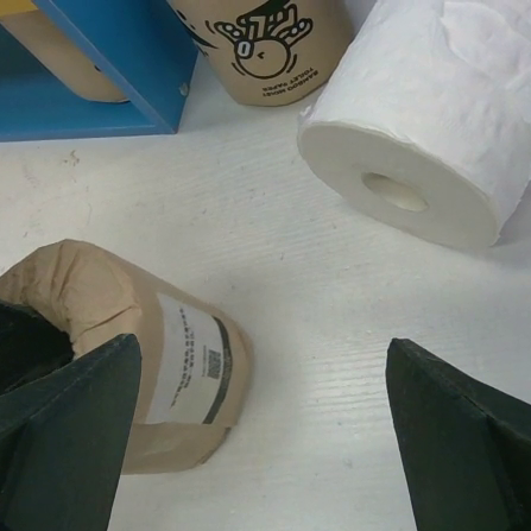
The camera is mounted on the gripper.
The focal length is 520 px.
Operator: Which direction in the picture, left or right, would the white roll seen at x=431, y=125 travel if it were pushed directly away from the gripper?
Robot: right
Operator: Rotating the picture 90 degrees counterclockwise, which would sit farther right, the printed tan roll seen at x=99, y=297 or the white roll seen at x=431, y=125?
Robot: the printed tan roll
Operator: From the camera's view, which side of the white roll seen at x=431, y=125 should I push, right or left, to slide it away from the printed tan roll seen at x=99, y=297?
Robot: left
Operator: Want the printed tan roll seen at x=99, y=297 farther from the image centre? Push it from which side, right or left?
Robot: right
